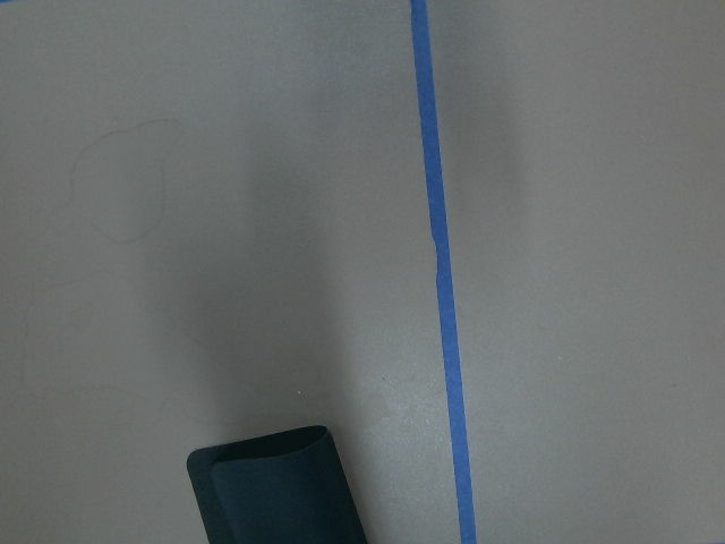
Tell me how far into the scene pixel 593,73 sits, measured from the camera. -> 30.5 cm
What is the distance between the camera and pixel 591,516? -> 33.1 cm
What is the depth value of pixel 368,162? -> 31.9 cm
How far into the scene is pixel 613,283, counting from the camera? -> 31.6 cm
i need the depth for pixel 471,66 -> 30.9 cm
